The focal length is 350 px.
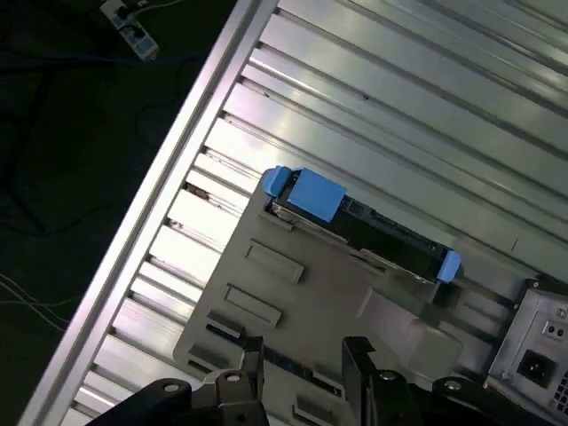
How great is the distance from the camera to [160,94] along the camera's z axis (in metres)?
1.18

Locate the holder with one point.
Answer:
[293,292]

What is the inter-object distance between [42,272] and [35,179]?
0.31 m

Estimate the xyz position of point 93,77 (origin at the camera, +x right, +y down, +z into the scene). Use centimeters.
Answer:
(-63.2, -46.8, 117.2)

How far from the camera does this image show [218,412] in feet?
0.32

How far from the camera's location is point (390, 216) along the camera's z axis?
0.34 m

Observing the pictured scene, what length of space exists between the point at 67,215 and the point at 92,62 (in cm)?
50.9

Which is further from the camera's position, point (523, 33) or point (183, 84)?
point (183, 84)

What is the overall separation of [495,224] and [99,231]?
116.9 centimetres

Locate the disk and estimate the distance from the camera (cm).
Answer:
(382, 234), 19.0 cm

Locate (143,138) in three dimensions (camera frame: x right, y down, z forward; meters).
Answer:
(-0.465, -0.262, 1.178)

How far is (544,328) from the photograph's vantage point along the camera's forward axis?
31.4 centimetres

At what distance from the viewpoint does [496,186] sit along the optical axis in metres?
0.35

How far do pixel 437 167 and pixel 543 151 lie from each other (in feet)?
0.36

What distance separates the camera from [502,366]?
0.33m

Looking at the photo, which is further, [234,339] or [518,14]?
[518,14]

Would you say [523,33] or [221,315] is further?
[523,33]

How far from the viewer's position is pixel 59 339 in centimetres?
116.7

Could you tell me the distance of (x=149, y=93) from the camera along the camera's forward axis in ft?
3.87
